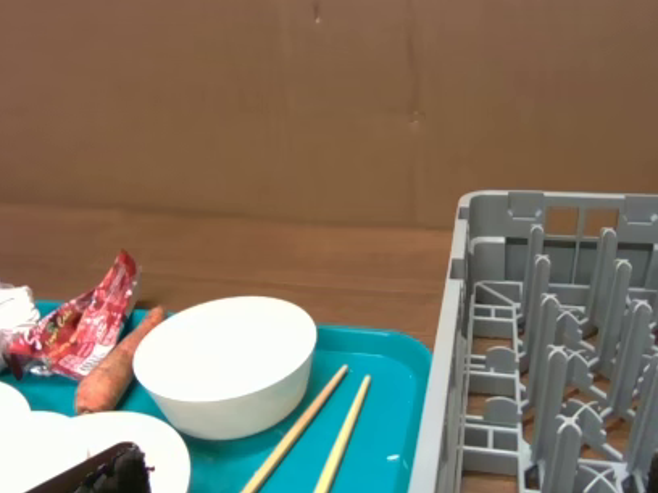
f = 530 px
- Which side of the frame, left or right, holds the red wrapper?
- Left.
- To hold on to the red wrapper for as long as possible while panning, which way should the camera go, left or right?
- Left.
